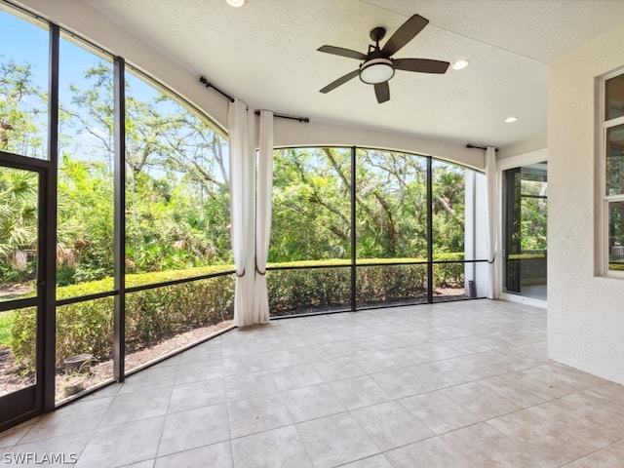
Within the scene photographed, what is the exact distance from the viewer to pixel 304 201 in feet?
20.2

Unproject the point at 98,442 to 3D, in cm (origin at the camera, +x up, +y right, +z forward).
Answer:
(-136, -140, 189)

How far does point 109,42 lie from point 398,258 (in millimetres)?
5724

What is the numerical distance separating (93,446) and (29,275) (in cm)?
132

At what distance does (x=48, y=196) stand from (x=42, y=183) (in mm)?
100

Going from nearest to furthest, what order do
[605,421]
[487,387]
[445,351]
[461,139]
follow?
[605,421] → [487,387] → [445,351] → [461,139]

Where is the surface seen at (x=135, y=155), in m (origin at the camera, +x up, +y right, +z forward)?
(0.98, -2.21, 3.60)

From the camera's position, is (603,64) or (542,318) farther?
(542,318)

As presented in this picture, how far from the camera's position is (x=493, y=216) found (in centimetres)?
604

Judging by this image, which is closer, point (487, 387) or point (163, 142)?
point (487, 387)

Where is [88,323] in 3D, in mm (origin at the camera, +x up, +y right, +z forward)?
(-891, -2234, 2879)

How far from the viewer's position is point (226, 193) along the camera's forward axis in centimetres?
455

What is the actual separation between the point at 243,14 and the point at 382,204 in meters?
4.81

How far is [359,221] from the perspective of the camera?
20.7ft

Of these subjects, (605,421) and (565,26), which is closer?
(605,421)

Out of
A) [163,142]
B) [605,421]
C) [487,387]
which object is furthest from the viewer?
[163,142]

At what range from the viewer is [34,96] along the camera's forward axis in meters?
2.23

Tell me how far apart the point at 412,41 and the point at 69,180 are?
3.59m

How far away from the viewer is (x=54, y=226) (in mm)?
2262

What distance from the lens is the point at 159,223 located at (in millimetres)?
3836

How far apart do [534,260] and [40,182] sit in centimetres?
742

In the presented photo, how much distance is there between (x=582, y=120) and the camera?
287cm

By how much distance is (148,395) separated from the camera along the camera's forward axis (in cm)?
246
